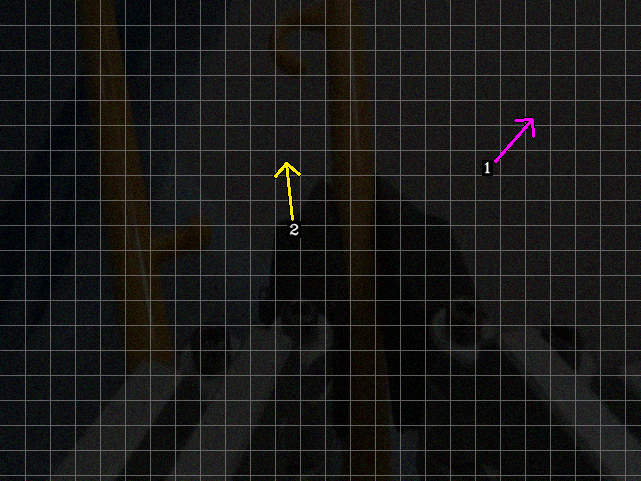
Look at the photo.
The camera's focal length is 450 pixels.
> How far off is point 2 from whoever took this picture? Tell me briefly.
Approximately 683 millimetres.
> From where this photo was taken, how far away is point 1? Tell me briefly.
Looks like 657 millimetres.
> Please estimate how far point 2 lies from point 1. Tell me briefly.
Close to 366 millimetres.
